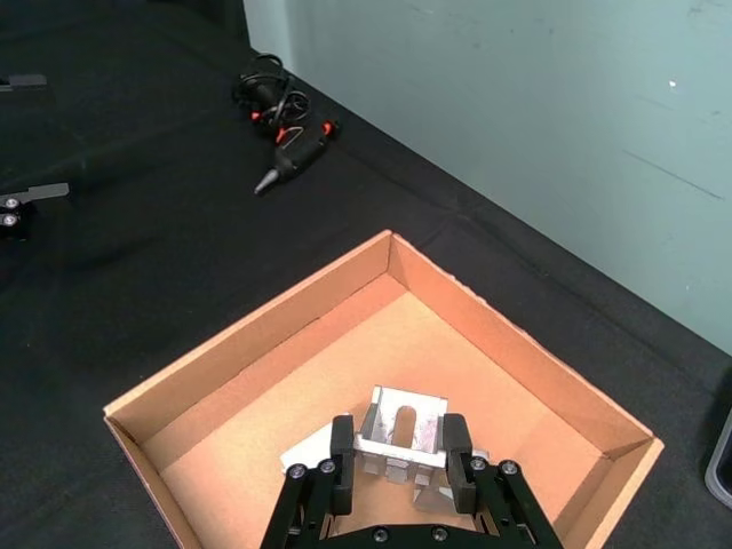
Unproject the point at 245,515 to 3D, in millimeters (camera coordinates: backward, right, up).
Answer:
(-228, -61, -122)

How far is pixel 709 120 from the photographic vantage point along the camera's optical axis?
0.477 metres

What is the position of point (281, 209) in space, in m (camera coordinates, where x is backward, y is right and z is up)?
(-0.379, -0.070, 0.055)

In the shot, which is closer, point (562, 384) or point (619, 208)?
point (562, 384)

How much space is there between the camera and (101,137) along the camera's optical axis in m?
0.427

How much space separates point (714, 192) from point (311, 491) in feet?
1.899

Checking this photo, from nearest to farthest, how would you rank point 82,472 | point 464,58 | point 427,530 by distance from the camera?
point 427,530 → point 82,472 → point 464,58

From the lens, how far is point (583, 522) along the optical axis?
8.65 inches

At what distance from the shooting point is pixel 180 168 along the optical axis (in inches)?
15.91

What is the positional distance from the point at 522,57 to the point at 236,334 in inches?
21.80

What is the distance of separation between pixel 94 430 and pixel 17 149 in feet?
1.002

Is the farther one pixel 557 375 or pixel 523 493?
pixel 557 375

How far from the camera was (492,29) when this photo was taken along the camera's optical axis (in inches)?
24.15

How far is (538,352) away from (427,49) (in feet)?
1.994

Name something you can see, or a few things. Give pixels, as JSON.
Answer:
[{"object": "angle iron", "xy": [400, 427]}]

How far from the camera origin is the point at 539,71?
59.1 centimetres

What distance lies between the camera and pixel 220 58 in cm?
54.1

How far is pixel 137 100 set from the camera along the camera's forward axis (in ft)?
1.554
